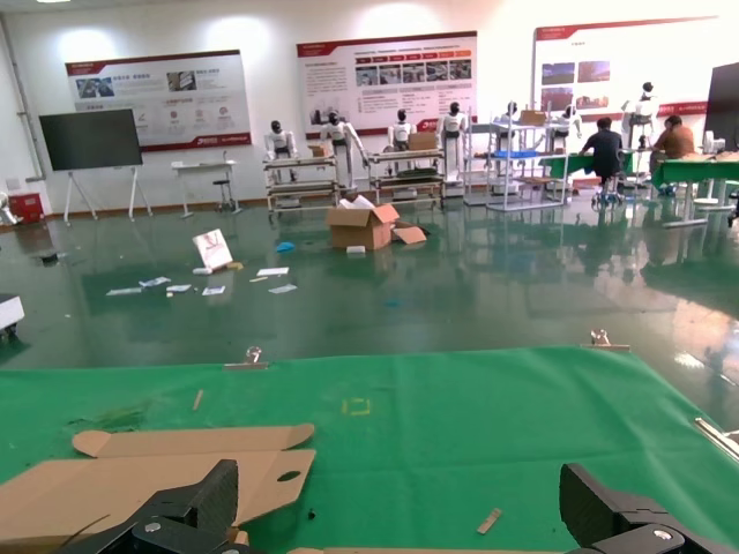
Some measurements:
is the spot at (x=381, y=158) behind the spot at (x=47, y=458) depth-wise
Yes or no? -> yes
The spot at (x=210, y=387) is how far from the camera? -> approx. 0.70 metres
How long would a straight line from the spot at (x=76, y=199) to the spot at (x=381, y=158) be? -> approx. 4.63 metres
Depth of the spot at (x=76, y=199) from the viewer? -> approx. 6.76 metres
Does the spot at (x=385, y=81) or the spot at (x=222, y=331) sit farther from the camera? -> the spot at (x=385, y=81)
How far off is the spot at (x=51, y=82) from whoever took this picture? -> approx. 6.30 metres
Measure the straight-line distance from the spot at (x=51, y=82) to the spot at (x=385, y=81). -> approx. 4.75 metres
